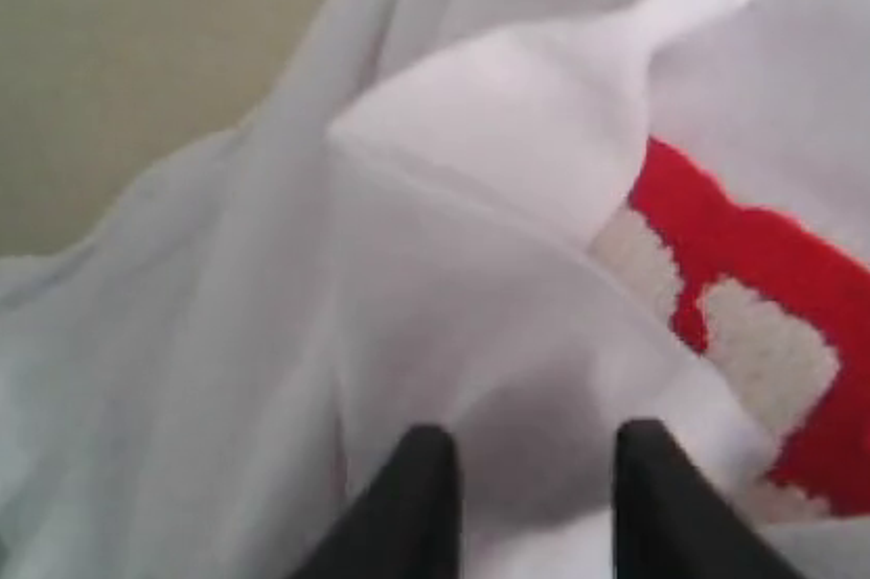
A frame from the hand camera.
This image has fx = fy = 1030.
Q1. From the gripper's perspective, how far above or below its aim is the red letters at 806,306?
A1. Up: 0.5 cm.

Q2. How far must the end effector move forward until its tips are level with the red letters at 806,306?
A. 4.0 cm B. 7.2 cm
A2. A. 4.0 cm

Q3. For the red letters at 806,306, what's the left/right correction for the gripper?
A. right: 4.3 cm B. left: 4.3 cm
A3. A. right: 4.3 cm

